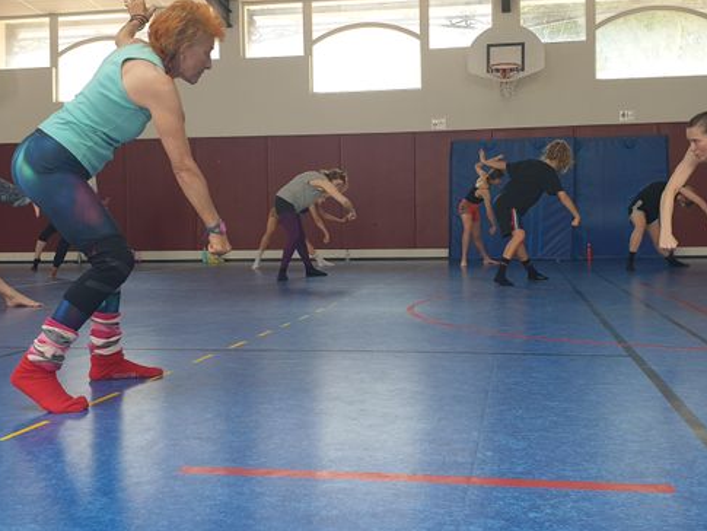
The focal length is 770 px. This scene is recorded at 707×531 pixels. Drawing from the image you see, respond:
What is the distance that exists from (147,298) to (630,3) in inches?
441

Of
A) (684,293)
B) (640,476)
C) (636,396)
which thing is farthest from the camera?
(684,293)

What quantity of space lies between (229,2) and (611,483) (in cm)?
1488

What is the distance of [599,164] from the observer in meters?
13.9

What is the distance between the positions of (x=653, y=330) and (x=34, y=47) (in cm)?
1562

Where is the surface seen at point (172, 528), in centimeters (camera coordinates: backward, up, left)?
(-191, -64, 44)

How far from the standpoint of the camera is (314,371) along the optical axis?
12.7ft

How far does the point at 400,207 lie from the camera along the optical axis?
15442 mm

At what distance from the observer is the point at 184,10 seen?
3.09 m

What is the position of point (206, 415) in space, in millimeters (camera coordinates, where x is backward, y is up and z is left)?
(-3028, -580, 572)

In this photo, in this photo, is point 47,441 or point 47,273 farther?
point 47,273

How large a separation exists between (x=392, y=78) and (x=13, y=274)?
7938mm

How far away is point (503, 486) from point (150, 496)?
97cm

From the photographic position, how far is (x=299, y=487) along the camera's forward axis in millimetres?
2179

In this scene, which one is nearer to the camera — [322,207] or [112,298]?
[112,298]

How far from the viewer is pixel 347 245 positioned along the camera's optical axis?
1560 centimetres

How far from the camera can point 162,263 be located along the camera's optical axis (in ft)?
52.4

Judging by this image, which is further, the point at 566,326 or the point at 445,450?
the point at 566,326

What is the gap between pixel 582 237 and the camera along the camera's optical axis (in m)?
13.8

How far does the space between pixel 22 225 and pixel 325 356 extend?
1435cm

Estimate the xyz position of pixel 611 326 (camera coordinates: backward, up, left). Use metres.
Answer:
(-5.31, -0.42, -1.80)

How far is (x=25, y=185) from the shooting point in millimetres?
3177

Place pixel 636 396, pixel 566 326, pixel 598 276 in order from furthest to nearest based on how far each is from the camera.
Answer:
pixel 598 276
pixel 566 326
pixel 636 396
